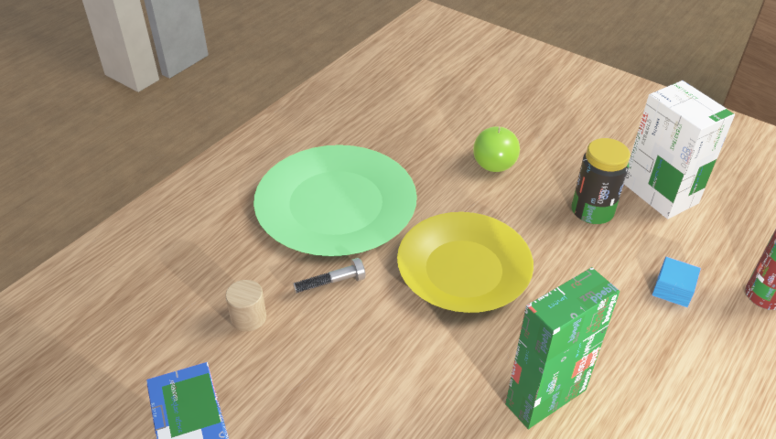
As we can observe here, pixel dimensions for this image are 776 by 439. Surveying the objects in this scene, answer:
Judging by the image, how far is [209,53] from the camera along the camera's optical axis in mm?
2697

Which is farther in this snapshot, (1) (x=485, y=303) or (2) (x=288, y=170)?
(2) (x=288, y=170)

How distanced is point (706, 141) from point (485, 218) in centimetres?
31.7

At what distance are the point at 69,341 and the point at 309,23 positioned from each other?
210.1 centimetres

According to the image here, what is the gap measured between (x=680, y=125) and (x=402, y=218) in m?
0.403

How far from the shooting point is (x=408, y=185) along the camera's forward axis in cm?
114.3

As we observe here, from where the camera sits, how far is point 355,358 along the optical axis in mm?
936

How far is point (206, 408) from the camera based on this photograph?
665 millimetres

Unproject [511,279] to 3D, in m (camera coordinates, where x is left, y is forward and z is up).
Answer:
(-0.167, 1.015, -0.081)

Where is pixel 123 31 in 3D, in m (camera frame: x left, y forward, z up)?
(0.828, 2.366, 0.590)

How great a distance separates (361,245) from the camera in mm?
1054

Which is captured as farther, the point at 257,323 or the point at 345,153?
the point at 345,153

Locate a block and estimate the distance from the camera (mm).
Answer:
[676,282], 984 mm

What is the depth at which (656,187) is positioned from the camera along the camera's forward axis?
1.108 m

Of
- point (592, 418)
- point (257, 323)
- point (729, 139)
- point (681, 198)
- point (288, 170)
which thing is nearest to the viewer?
point (592, 418)

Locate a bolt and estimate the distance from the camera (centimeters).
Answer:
[332, 276], 100.2 centimeters

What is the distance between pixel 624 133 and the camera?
1.260 m

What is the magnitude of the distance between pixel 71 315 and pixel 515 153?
66.9 cm

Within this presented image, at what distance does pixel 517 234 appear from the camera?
3.471ft
